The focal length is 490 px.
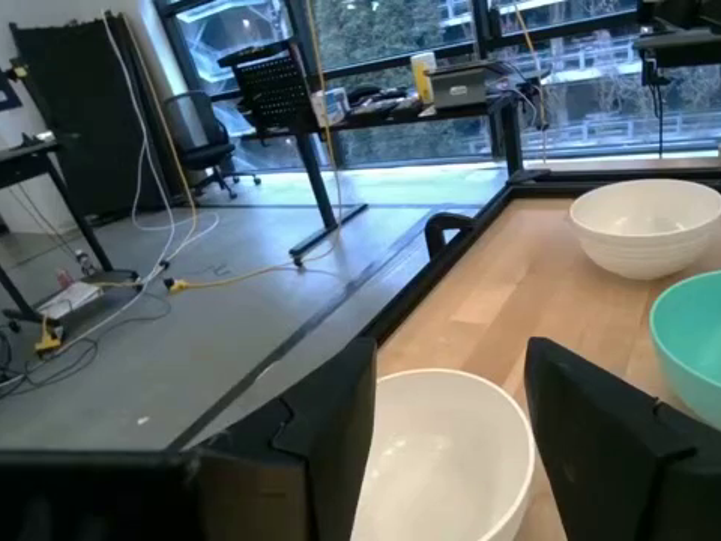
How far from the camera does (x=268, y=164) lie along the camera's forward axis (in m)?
4.800

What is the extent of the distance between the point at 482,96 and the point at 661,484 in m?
2.112

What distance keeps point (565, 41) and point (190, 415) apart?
3.015 metres

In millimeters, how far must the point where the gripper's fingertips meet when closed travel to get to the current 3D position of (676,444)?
54

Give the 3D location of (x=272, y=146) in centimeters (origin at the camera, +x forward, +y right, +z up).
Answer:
(467.3, -81.0, 116.2)

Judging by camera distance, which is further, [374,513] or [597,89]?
[597,89]

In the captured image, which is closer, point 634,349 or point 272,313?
point 634,349

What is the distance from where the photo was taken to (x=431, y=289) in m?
0.607

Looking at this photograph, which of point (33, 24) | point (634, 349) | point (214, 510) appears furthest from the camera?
point (33, 24)

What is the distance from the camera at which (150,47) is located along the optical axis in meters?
4.340

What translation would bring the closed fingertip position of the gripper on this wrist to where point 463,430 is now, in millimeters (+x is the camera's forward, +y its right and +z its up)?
(235, 53, -95)

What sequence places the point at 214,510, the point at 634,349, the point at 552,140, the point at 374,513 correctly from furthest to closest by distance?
1. the point at 552,140
2. the point at 634,349
3. the point at 374,513
4. the point at 214,510

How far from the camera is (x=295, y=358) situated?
2144mm

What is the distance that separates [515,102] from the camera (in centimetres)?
216.6

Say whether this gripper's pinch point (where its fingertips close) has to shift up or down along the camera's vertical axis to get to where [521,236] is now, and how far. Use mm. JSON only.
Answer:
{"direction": "up", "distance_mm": 68}

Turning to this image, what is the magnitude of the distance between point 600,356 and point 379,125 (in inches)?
79.11

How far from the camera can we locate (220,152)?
4.646 m

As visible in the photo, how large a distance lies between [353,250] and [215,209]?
6.689ft

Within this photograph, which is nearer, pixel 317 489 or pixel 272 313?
pixel 317 489

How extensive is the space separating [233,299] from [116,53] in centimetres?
256.9

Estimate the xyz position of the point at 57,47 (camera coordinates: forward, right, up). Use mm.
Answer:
(3901, -2268, 1682)

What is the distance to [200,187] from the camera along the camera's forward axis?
4.814m

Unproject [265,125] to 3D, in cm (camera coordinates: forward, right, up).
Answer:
(272.1, -51.2, 79.0)

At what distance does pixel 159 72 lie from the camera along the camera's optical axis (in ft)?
14.526

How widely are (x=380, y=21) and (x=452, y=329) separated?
366.2 cm

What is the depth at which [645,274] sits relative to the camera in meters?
0.493

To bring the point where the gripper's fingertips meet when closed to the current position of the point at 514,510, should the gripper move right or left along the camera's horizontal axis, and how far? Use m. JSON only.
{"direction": "right", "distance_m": 0.058}
